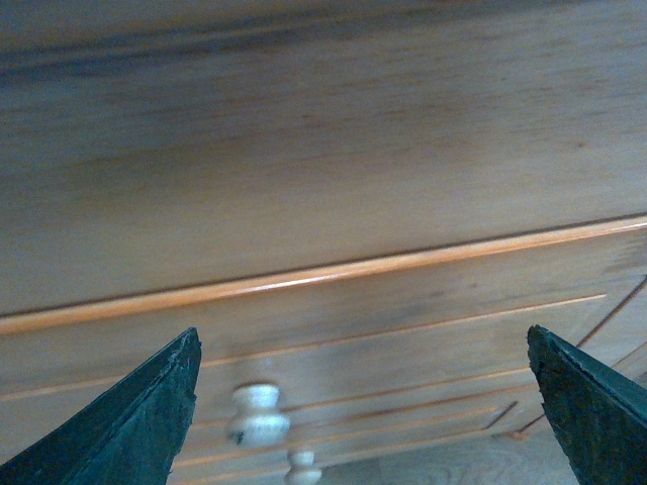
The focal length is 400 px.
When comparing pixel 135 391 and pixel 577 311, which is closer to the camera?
pixel 135 391

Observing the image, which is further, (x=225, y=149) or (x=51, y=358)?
(x=51, y=358)

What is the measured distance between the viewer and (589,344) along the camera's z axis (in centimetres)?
17.9

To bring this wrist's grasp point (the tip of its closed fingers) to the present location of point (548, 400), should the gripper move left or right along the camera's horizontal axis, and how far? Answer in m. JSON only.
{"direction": "right", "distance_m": 0.044}

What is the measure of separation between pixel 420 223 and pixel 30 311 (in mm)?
100

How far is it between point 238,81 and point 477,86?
0.041 metres

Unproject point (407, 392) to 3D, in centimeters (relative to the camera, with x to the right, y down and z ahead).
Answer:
(4.0, 6.9, 19.1)

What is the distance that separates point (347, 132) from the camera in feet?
0.241

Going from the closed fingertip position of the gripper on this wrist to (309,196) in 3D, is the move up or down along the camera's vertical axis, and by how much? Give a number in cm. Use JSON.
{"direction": "up", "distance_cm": 3.3}

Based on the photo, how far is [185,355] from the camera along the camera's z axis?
0.089 metres

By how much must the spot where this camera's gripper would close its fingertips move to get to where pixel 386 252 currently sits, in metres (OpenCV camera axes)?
(0.008, -0.021, 0.002)

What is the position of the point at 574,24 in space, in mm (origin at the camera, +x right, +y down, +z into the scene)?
(40, -35, 63)

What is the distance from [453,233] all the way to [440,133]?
0.032 metres

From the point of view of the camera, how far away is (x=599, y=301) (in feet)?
0.469

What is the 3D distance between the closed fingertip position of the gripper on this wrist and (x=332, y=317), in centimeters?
2.2

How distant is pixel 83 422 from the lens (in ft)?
0.220

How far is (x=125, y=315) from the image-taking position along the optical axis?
106 millimetres

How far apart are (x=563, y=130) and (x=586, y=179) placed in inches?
0.75

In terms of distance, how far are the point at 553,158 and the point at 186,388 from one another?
0.095 m

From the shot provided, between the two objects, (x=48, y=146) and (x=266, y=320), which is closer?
(x=48, y=146)

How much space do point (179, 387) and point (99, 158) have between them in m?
0.050

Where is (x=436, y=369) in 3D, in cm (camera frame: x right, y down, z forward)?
(4.8, 5.2, 17.1)

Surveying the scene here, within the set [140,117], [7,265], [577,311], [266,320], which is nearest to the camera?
[140,117]

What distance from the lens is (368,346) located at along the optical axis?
0.141 m

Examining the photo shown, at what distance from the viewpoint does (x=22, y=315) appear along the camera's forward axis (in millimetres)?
102

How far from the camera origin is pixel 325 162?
0.254 ft

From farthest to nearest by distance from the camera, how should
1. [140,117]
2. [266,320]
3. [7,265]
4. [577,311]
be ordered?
1. [577,311]
2. [266,320]
3. [7,265]
4. [140,117]
